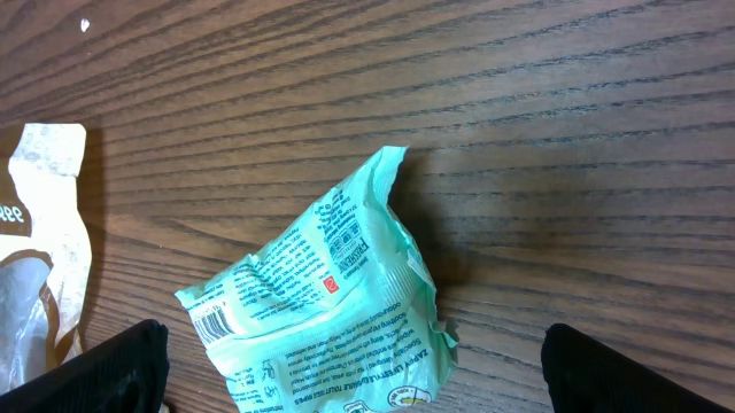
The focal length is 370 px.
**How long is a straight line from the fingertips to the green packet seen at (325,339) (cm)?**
roughly 2.9 centimetres

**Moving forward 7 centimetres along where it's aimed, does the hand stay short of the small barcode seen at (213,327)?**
no

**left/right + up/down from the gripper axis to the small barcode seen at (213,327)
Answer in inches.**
left: 2.3 inches; down: 1.2 inches

